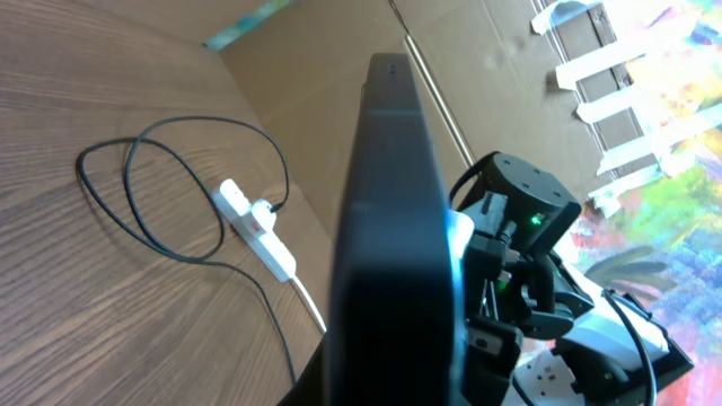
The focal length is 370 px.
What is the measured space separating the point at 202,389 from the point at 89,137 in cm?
32.1

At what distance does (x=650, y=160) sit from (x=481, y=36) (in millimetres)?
537

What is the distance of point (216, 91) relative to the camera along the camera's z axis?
2.700 feet

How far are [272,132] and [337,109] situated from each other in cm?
19.1

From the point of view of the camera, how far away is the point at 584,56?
0.874 meters

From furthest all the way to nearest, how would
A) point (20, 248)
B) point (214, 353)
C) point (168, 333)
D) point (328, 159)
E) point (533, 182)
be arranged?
point (328, 159) → point (214, 353) → point (168, 333) → point (20, 248) → point (533, 182)

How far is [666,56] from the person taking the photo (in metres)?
0.866

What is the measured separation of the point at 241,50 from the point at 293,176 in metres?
0.356

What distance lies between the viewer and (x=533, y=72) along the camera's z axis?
89.2cm

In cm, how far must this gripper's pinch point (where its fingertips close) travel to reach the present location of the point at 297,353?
56.2

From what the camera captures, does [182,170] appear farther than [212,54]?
No

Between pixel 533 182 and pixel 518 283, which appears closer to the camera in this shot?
pixel 533 182

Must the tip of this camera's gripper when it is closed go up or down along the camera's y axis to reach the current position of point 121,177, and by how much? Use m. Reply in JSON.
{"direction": "up", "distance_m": 0.066}

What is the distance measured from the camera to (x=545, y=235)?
0.253 meters

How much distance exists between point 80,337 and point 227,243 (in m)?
0.271

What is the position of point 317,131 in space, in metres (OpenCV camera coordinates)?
(-0.120, -0.195, 0.989)

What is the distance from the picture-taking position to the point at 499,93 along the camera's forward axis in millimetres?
911

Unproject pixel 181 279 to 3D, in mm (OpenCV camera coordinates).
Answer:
(-224, 93, 450)

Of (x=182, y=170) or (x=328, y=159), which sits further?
(x=328, y=159)

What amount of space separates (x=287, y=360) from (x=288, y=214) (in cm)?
36.1

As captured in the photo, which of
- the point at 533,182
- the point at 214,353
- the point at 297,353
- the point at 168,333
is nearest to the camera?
the point at 533,182

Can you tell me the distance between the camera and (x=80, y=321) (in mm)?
319

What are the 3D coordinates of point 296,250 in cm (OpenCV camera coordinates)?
(-14.2, 10.2, 79.0)

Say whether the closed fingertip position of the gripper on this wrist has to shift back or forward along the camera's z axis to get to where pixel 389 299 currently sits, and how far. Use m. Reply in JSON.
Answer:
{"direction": "back", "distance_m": 0.048}

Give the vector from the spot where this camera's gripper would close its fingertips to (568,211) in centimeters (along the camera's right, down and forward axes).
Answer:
(13.9, -2.8, 15.0)

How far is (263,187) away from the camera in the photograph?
2.642 feet

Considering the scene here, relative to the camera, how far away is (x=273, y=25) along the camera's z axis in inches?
36.89
